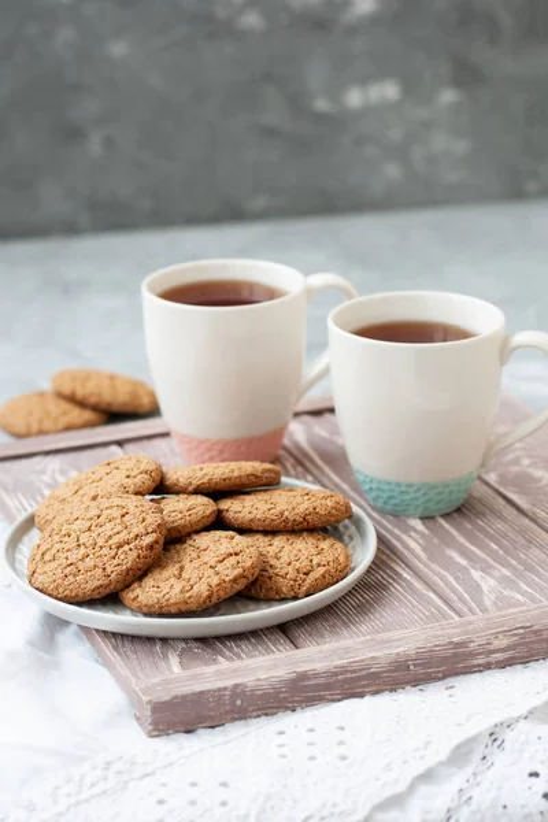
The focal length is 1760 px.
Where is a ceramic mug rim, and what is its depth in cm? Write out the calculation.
Location: (418, 293)
Edge pixels: (328, 318), (504, 318)
Span in the image = 504 - 328 = 176 px
Physical span ≈ 8.8 cm
Distance = focal length × physical span / span in the image = 1760 × 8.8 / 176 = 88.0 cm
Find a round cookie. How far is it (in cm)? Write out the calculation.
Location: (195, 574)
Edge pixels: (123, 603), (256, 550)
Span in the image = √((256 - 123)² + (603 - 550)²) = 143 px
Physical span ≈ 6.4 cm
Distance = focal length × physical span / span in the image = 1760 × 6.4 / 143 = 78.8 cm
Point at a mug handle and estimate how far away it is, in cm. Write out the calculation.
Location: (324, 356)
Edge pixels: (302, 396), (333, 274)
Span in the image = √((333 - 302)² + (396 - 274)²) = 126 px
Physical span ≈ 6.9 cm
Distance = focal length × physical span / span in the image = 1760 × 6.9 / 126 = 96.4 cm
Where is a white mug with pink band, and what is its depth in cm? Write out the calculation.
Location: (230, 352)
Edge pixels: (219, 459), (239, 259)
Span in the image = √((239 - 219)² + (459 - 259)²) = 201 px
Physical span ≈ 10.8 cm
Distance = focal length × physical span / span in the image = 1760 × 10.8 / 201 = 94.6 cm
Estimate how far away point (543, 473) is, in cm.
94.9
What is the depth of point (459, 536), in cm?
87.7
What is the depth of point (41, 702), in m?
0.767
